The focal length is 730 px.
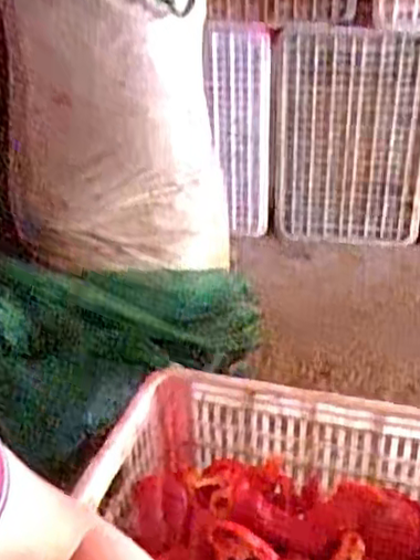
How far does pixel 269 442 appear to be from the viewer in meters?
0.95

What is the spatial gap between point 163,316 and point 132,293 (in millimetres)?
78

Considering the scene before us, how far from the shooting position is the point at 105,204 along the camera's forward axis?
4.502 feet

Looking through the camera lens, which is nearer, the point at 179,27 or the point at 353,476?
the point at 353,476

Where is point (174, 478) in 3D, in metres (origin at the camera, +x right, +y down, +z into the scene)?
(-0.045, 0.250, 0.905)

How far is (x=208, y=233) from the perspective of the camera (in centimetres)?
142.1

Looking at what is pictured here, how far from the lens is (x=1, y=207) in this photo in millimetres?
1433

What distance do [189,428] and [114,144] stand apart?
1.853 feet

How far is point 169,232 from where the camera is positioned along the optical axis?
1394 millimetres

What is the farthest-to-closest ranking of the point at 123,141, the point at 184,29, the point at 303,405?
the point at 123,141, the point at 184,29, the point at 303,405

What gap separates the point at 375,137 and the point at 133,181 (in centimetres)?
58.0

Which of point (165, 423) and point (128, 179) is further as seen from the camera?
point (128, 179)

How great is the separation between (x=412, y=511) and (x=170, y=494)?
299 mm

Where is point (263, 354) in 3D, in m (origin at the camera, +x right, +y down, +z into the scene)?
(0.103, 0.143, 1.404)

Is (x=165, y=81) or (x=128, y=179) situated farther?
(x=128, y=179)

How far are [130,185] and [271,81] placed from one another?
440 mm

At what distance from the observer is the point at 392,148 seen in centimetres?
159.5

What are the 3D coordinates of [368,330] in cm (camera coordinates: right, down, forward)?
(38.1, 12.3, 175.1)

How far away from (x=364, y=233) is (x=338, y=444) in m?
0.90

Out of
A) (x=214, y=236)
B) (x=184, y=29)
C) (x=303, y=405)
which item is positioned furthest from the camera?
(x=214, y=236)

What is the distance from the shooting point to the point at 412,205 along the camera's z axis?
5.401ft

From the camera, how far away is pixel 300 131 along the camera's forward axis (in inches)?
64.03

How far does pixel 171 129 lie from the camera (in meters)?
1.26
